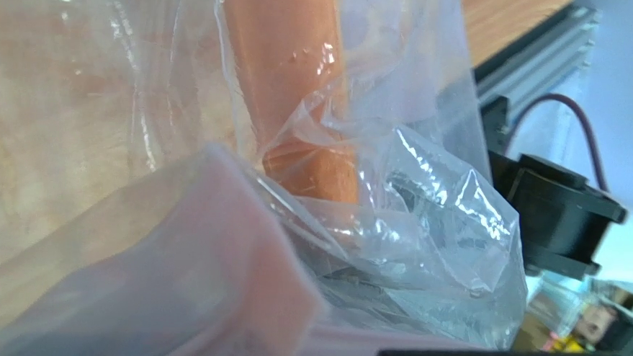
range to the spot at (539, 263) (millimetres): 353
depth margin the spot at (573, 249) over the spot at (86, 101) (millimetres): 130
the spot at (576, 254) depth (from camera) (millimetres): 347
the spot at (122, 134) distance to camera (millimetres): 235
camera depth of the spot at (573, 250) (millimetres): 346
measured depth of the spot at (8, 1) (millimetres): 183
